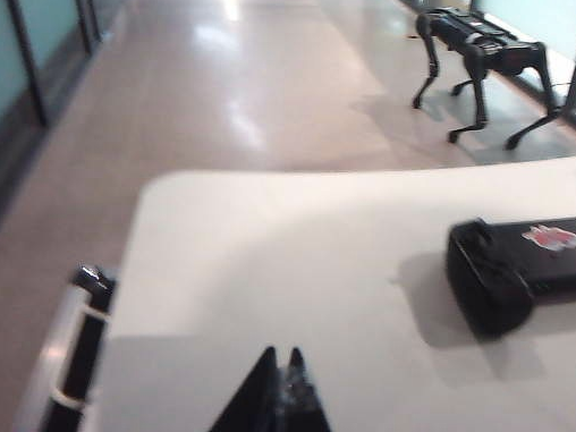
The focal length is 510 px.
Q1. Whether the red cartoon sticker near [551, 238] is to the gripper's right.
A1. Yes

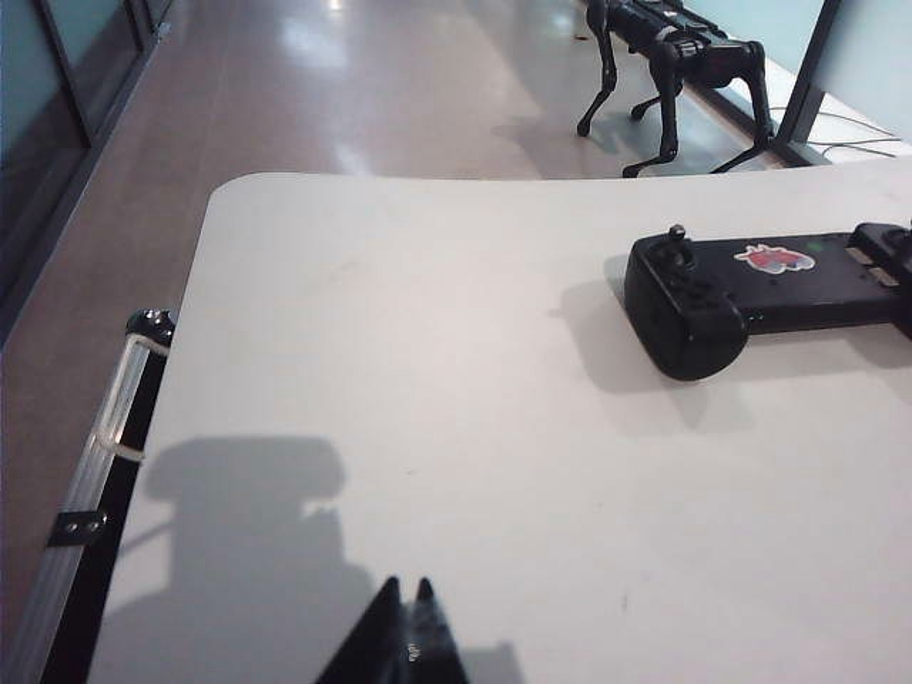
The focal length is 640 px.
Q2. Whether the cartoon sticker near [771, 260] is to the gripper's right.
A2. Yes

